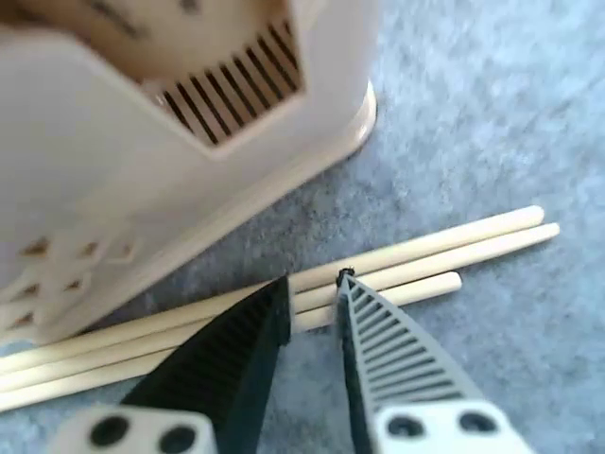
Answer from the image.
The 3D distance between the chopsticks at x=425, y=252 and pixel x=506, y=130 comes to 0.048m.
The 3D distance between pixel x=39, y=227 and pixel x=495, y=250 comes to 0.116m.
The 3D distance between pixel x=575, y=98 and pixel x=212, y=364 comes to 0.134m.
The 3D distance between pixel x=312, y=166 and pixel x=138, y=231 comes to 0.059m.
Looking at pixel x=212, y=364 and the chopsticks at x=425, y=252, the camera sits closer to pixel x=212, y=364.
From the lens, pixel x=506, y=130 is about 0.136m away.
